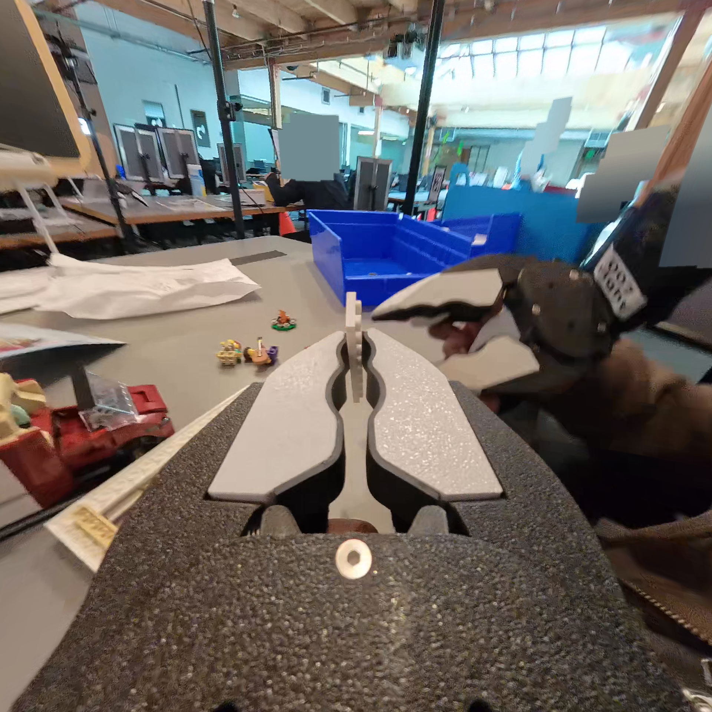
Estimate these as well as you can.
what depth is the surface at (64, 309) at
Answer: 34.2 cm
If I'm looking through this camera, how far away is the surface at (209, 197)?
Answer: 223.6 cm
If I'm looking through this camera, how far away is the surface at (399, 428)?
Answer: 7.9 cm
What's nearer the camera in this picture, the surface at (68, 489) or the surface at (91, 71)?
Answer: The surface at (68, 489)
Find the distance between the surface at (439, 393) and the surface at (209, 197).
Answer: 270.3 cm
